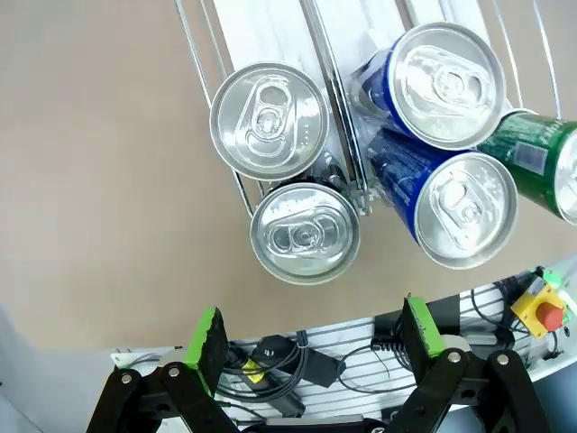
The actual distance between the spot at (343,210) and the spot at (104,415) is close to 0.125 m.
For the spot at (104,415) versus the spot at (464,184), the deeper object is the spot at (464,184).
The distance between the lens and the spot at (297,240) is 0.154 m.
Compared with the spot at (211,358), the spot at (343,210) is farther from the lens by 0.027 m.
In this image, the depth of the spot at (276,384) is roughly 0.521 m.
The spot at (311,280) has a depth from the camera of 0.160 m.
